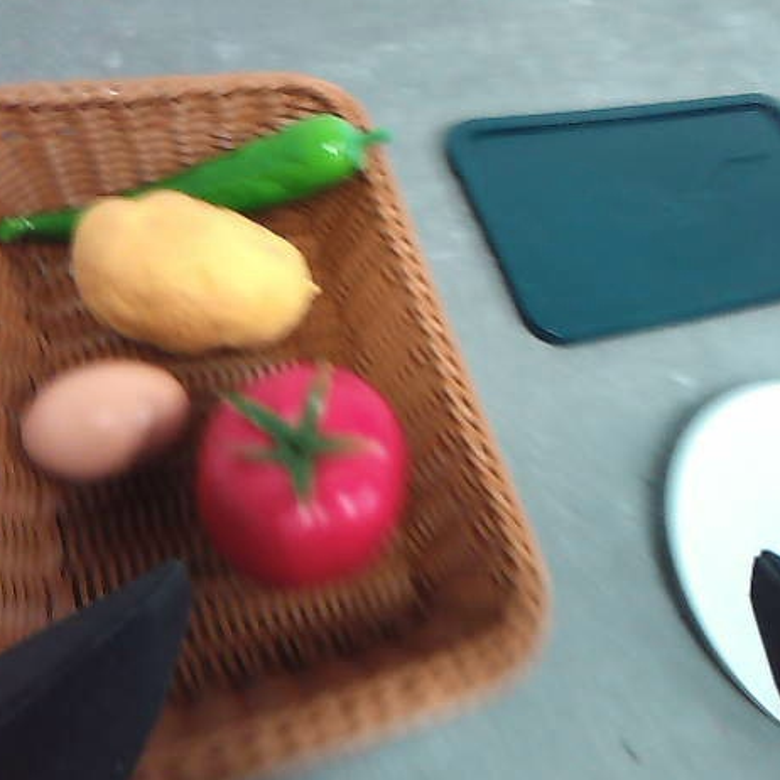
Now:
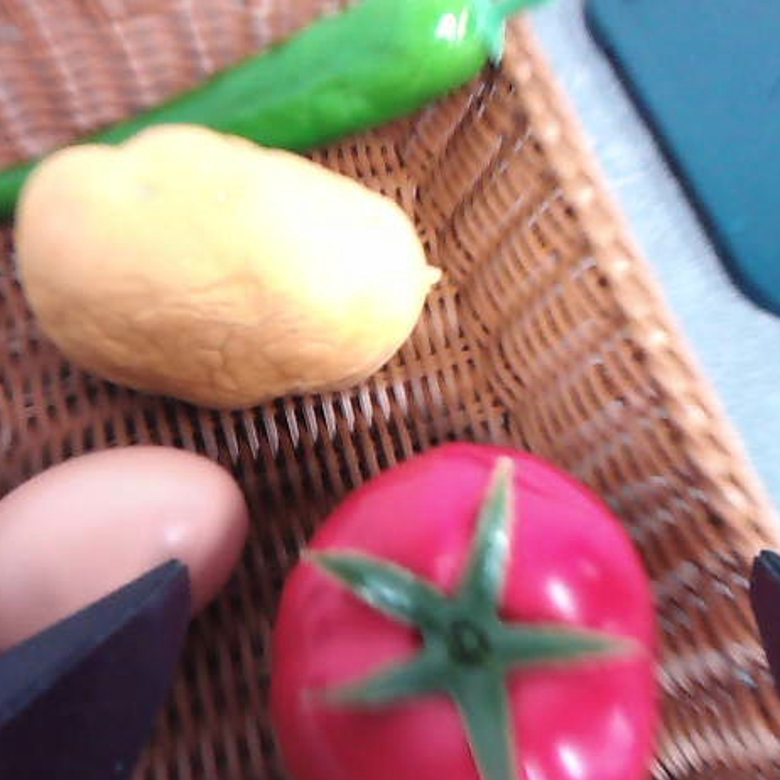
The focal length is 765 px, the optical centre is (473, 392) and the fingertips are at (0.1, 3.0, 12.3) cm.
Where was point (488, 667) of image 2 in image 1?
[306, 456]
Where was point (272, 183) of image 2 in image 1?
[222, 224]
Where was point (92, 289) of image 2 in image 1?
[117, 272]
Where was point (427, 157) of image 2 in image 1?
[327, 228]
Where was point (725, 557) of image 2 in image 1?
[457, 442]
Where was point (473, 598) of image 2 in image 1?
[302, 426]
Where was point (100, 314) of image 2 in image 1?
[120, 287]
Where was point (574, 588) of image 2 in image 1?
[358, 429]
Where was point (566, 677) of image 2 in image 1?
[346, 465]
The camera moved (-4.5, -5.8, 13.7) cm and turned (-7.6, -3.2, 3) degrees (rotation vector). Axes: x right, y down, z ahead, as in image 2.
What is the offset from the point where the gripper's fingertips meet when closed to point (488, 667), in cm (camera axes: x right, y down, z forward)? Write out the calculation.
Match in image 1: (306, 456)
Lens distortion: small
Without the rotation = (306, 456) rotated by (7.6, 3.2, -3) degrees = (352, 362)
Parallax in y = 362 - 667 = -305 px
Pixels from centre = 362 - 392 = -30 px
Depth = (focal length * move down - pixels from centre * move ahead) / parallax = (765 * (-5.8) - (-30) * 13.7) / (-305) = (-4437 - (-411)) / (-305) = -4026 / (-305) = 13.2 cm
Right of the camera = (x - centre x) * depth / focal length = (488 - 473) * 13.2 / 765 = 0.3 cm
Down from the camera = (y - centre y) * depth / focal length = (667 - 392) * 13.2 / 765 = 4.7 cm
From the fingertips = (right, down, depth) - fingertips = (0.3, 4.7, 13.2) - (0.1, 3.0, 12.3) = (0.2, 1.7, 0.9) cm
Between the fingers? no
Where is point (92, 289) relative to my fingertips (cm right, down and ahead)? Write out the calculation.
Match in image 1: (117, 272)
Lens distortion: small
Without the rotation = (117, 272) rotated by (7.6, 3.2, -3) degrees = (150, 188)
Parallax in y = 188 - 289 = -101 px
Pixels from centre = 188 - 392 = -204 px
Depth = (focal length * move down - pixels from centre * move ahead) / parallax = (765 * (-5.8) - (-204) * 13.7) / (-101) = (-4437 - (-2794.8)) / (-101) = -1642.2 / (-101) = 16.3 cm
Right of the camera = (x - centre x) * depth / focal length = (92 - 473) * 16.3 / 765 = -8.1 cm
Down from the camera = (y - centre y) * depth / focal length = (289 - 392) * 16.3 / 765 = -2.2 cm
From the fingertips = (right, down, depth) - fingertips = (-8.1, -2.2, 16.3) - (0.1, 3.0, 12.3) = (-8.2, -5.2, 4.0) cm
Between the fingers? no
